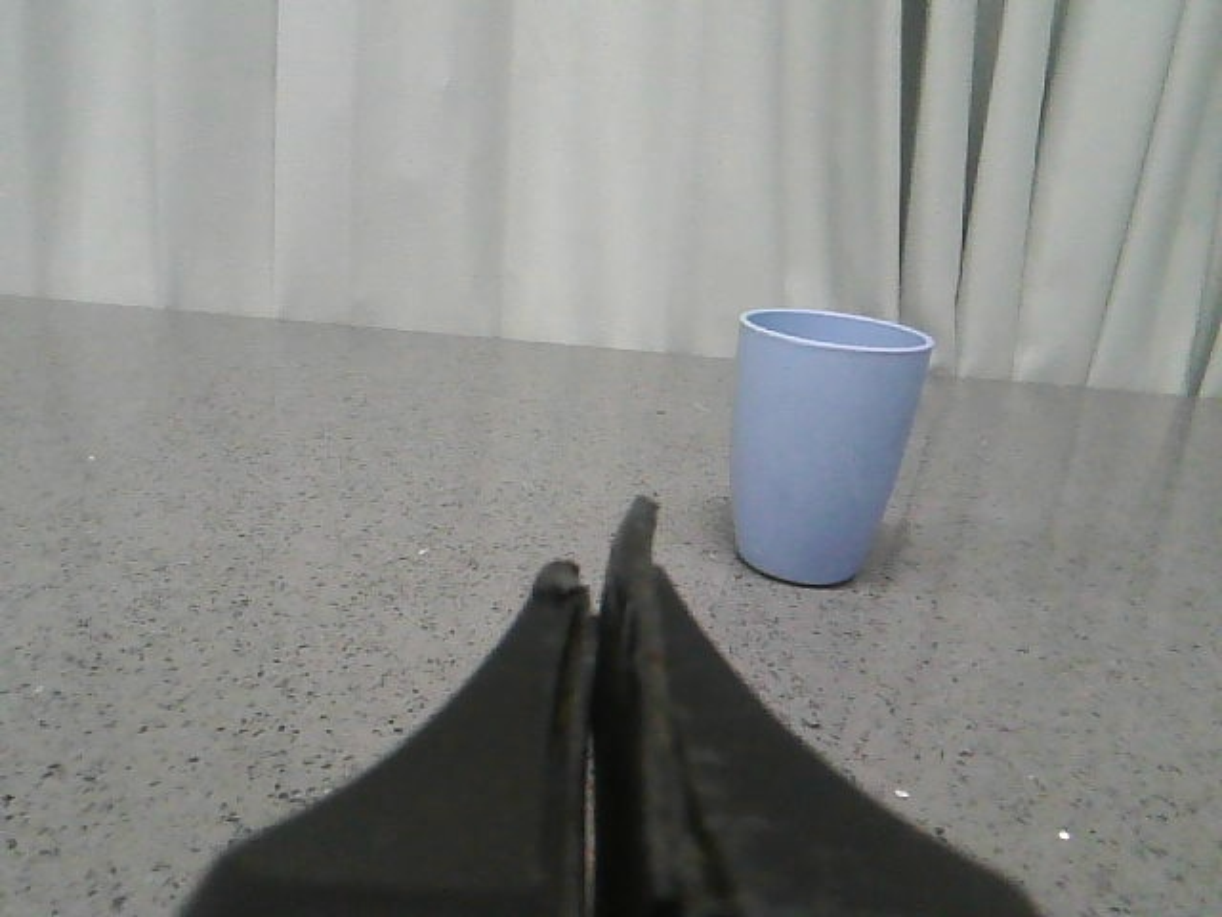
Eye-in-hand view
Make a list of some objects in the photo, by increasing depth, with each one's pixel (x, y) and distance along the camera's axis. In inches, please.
1. blue plastic cup: [825, 404], 14.1 in
2. white curtain: [1033, 188], 31.1 in

